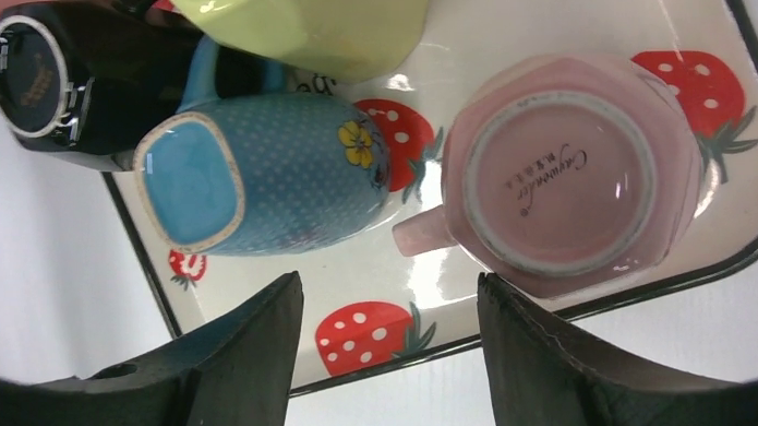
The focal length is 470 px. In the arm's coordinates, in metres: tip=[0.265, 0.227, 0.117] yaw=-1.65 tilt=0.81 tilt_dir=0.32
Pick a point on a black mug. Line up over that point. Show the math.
Black mug: at (88, 57)
Spot straight below the gripper: (467, 231)
Gap right in the image ~ -0.122 m
Gap up in the image ~ 0.077 m
Image right, in the arm's axes = (cos(yaw), sin(yaw)) = (cos(-1.65), sin(-1.65)) = (-0.079, -0.997)
Image up, in the arm's axes = (-sin(yaw), cos(yaw)) = (0.997, -0.079)
Move = gap right * image right + gap up * image up = -0.122 * (-0.079, -0.997) + 0.077 * (0.997, -0.079) = (0.086, 0.116) m
New position = tip + move = (0.265, 0.227) + (0.086, 0.116) = (0.351, 0.343) m
Distance to move = sqrt(0.086**2 + 0.116**2) = 0.144 m
Lined up to begin with (within 0.02 m)? 0.144 >= 0.02, so no
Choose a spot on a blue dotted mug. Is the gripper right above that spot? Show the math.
Blue dotted mug: at (262, 167)
Spot straight below the gripper: (467, 231)
Gap right in the image ~ -0.054 m
Gap up in the image ~ 0.035 m
Image right, in the arm's axes = (cos(yaw), sin(yaw)) = (cos(-1.65), sin(-1.65)) = (-0.079, -0.997)
Image up, in the arm's axes = (-sin(yaw), cos(yaw)) = (0.997, -0.079)
Move = gap right * image right + gap up * image up = -0.054 * (-0.079, -0.997) + 0.035 * (0.997, -0.079) = (0.039, 0.051) m
New position = tip + move = (0.265, 0.227) + (0.039, 0.051) = (0.304, 0.278) m
Distance to move = sqrt(0.039**2 + 0.051**2) = 0.064 m
Lined up (within 0.02 m)? 0.064 >= 0.02, so no
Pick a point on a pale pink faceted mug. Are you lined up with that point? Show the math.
Pale pink faceted mug: at (570, 175)
Spot straight below the gripper: (467, 231)
Gap right in the image ~ 0.053 m
Gap up in the image ~ 0.033 m
Image right, in the arm's axes = (cos(yaw), sin(yaw)) = (cos(-1.65), sin(-1.65)) = (-0.079, -0.997)
Image up, in the arm's axes = (-sin(yaw), cos(yaw)) = (0.997, -0.079)
Move = gap right * image right + gap up * image up = 0.053 * (-0.079, -0.997) + 0.033 * (0.997, -0.079) = (0.029, -0.055) m
New position = tip + move = (0.265, 0.227) + (0.029, -0.055) = (0.294, 0.172) m
Distance to move = sqrt(0.029**2 + (-0.055)**2) = 0.062 m
Lined up (within 0.02 m)? 0.062 >= 0.02, so no
